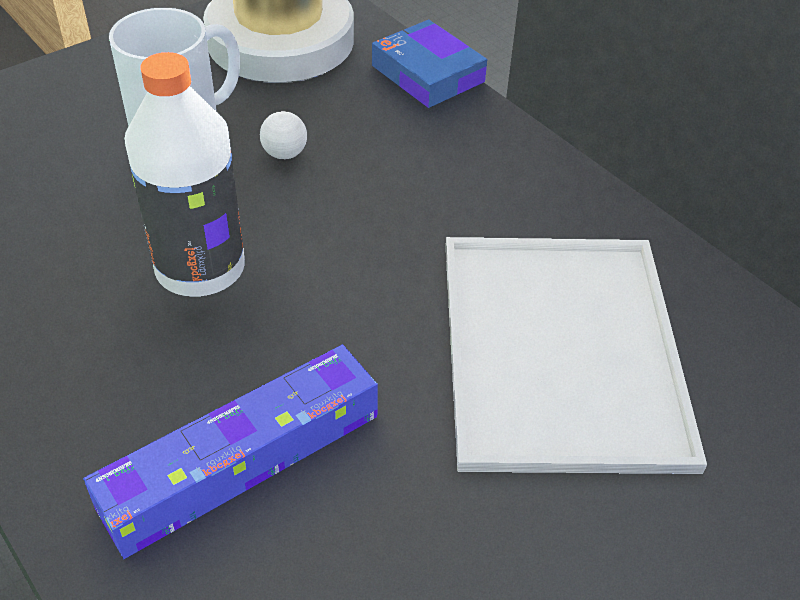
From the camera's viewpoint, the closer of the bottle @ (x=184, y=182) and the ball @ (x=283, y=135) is the bottle.
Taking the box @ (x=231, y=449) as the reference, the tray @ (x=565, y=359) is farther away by ten centimetres.
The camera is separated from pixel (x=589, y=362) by sixty-eight centimetres.
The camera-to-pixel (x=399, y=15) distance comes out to two hundred seventy-three centimetres.
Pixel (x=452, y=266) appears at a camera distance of seventy-three centimetres.
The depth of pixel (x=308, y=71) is ninety centimetres.
